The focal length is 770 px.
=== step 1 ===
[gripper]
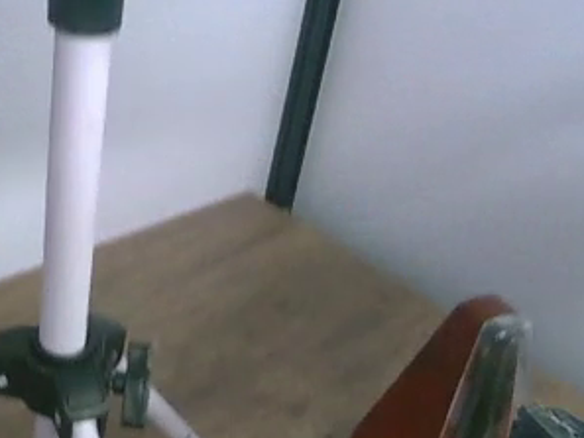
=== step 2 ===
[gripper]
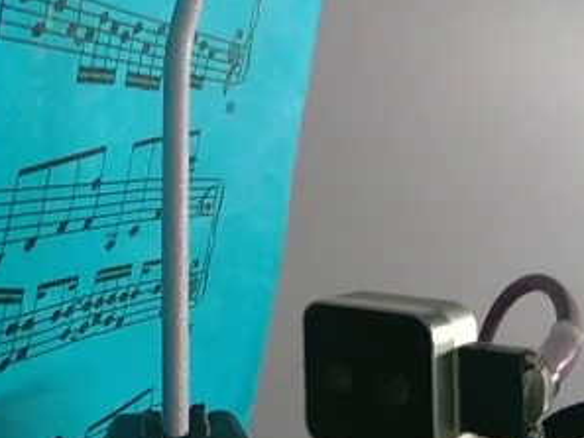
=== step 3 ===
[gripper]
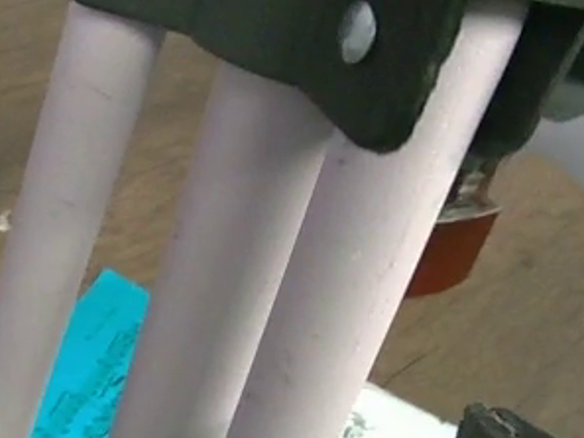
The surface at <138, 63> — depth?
About 10.0 cm.
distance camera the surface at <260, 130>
About 10.0 cm.
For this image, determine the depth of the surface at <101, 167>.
About 10.5 cm.
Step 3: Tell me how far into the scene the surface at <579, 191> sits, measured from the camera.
About 74.7 cm.
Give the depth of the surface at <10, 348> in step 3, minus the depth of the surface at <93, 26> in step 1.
-12.1 cm.
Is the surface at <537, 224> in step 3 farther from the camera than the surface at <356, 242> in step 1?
Nope.
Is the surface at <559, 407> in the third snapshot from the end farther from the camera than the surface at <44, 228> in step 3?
Yep.
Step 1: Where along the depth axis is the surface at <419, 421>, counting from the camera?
About 55.5 cm.
